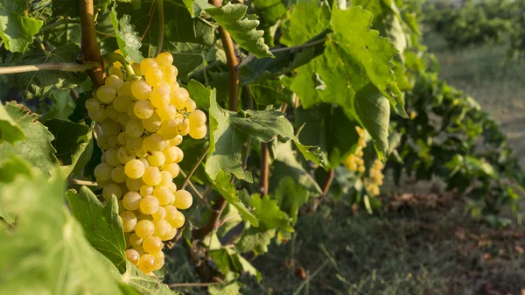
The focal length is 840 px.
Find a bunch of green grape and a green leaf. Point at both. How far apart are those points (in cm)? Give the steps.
Bunch of green grape: at (145, 152), depth ≈ 71.4 cm
Green leaf: at (100, 224), depth ≈ 66.2 cm
Difference across the image ≈ 6.3 cm
Depth difference = 71.4 - 66.2 = 5.2 cm
Straight-line distance = sqrt(difference across the image^2 + depth difference^2) = sqrt(6.3^2 + 5.2^2) = 8.2 cm
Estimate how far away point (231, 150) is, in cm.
73.9
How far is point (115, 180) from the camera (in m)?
0.724
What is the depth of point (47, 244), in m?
0.459
